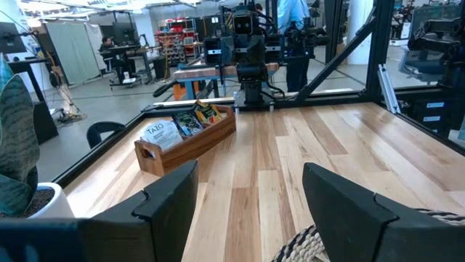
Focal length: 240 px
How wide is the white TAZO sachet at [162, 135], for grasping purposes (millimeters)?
roughly 62 mm
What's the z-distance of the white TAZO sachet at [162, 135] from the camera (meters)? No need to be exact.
roughly 0.46 m
